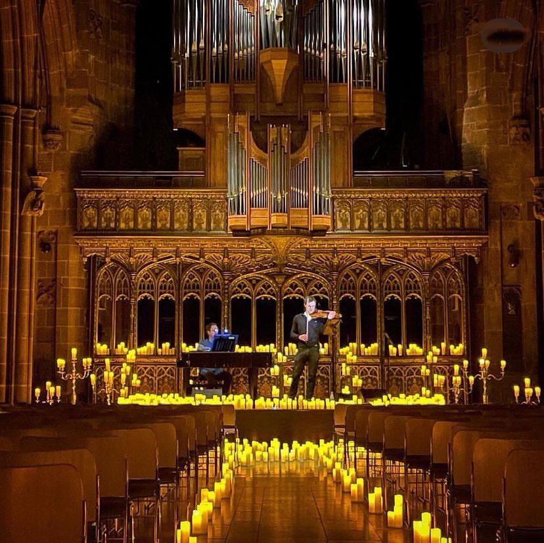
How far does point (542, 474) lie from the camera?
5.52 metres

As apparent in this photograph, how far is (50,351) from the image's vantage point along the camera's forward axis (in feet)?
69.8

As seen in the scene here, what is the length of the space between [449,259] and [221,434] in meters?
10.2

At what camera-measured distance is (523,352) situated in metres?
20.9

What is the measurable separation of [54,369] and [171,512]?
41.1 ft

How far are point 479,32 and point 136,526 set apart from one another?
16326 mm

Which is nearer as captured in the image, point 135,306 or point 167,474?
point 167,474

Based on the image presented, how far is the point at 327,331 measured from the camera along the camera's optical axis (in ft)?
59.7

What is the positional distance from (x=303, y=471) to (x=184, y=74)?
12.3 meters

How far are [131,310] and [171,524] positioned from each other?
42.5 ft

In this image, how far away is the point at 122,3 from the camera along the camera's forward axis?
23.9 metres

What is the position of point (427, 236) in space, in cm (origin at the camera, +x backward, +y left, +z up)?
(-2062, -340, 78)

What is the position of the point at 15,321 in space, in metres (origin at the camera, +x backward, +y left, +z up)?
(-18.34, 4.99, -0.97)

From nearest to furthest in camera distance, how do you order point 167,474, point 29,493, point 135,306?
point 29,493 → point 167,474 → point 135,306

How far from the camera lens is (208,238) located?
2075 centimetres

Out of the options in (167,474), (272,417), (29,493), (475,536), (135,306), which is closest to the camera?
(29,493)

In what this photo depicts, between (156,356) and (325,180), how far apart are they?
215 inches

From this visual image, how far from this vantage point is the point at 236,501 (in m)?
9.68

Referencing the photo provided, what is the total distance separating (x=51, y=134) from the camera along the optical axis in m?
21.5

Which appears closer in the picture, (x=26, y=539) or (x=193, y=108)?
(x=26, y=539)

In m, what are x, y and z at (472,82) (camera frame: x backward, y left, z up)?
(-22.23, -4.72, 4.46)

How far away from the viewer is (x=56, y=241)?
70.2ft
